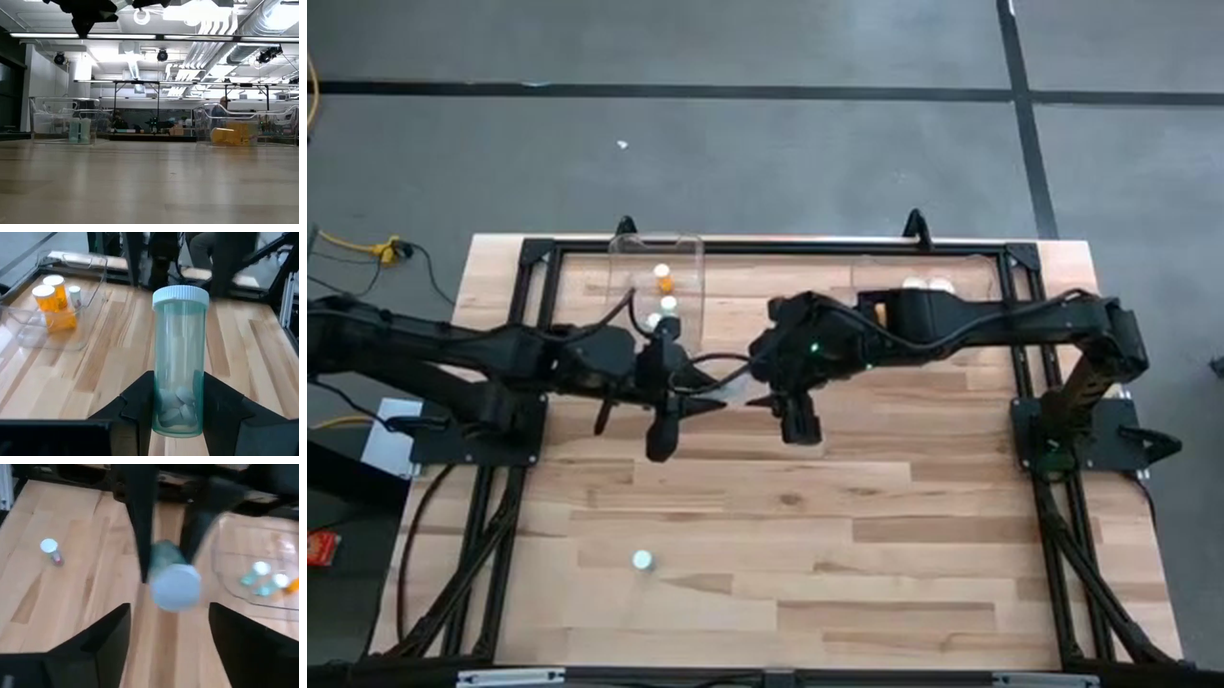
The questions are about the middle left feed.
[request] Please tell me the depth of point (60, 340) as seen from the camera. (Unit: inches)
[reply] It's roughly 17.7 inches from the lens.
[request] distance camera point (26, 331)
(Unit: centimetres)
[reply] I'd say 40.4 centimetres.
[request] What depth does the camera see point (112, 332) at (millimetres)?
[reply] 485 millimetres from the camera.
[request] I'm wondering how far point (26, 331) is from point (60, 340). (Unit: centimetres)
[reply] Somewhere around 6.8 centimetres.
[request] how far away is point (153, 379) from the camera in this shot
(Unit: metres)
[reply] Close to 0.092 metres.
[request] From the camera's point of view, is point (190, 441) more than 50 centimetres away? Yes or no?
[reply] no
